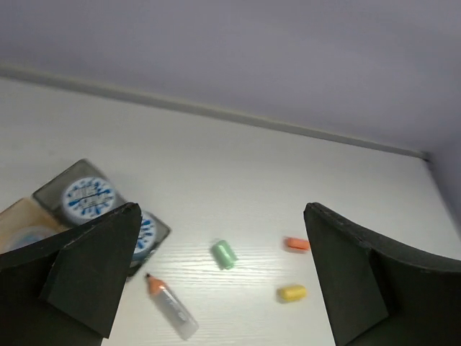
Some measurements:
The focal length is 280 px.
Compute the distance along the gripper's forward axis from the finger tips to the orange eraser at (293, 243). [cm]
14.2 centimetres
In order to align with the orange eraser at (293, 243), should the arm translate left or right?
right
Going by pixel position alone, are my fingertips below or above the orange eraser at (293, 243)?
above
